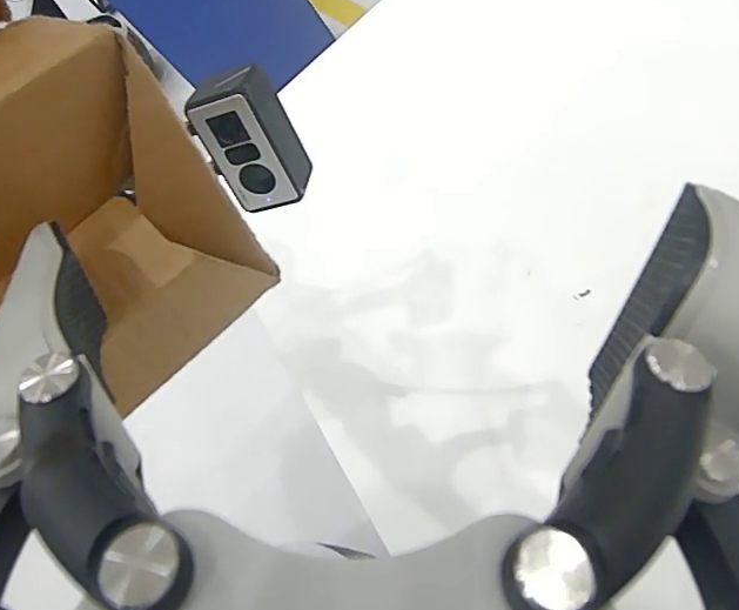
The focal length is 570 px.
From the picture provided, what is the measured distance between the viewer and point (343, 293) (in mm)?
495

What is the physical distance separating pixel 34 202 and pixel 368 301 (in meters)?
0.368

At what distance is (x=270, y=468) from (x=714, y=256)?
119.8 centimetres

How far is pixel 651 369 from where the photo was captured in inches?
2.96

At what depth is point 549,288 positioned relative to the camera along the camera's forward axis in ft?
1.365

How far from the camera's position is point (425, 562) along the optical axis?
64 mm

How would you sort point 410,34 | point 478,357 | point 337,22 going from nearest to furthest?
point 478,357
point 410,34
point 337,22

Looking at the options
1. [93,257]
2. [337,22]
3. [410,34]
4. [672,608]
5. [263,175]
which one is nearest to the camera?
[93,257]

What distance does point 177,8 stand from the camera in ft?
4.303

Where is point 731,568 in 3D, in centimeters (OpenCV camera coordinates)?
(4.6, 3.3, 7.9)

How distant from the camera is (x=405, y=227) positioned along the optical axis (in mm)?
496

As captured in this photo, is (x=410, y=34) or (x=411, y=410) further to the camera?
(x=410, y=34)

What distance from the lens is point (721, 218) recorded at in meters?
0.086

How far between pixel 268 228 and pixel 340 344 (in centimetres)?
16.5

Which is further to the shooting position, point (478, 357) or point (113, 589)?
point (478, 357)

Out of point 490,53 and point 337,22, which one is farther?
point 337,22

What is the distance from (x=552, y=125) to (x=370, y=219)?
0.179 m

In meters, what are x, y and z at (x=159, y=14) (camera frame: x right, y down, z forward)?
(-0.518, -0.723, 1.296)

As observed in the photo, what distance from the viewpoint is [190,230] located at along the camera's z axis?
14.6cm

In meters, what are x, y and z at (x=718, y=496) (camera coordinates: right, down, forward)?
(0.046, 0.025, 0.081)

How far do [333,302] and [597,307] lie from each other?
8.18 inches

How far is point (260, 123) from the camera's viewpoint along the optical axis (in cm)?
24.3

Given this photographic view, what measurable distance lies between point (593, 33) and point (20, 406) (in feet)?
1.845
